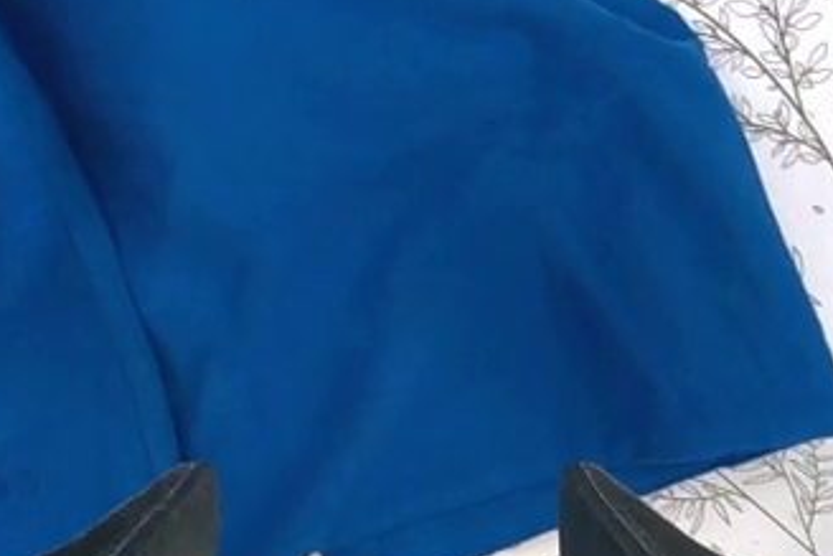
Which way to the blue cloth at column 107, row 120 from the tool tip, left or right?
Answer: left
If the gripper moves 30 centimetres in the direction it points, is it still short of the blue cloth, or not? Return a boolean.
Answer: false
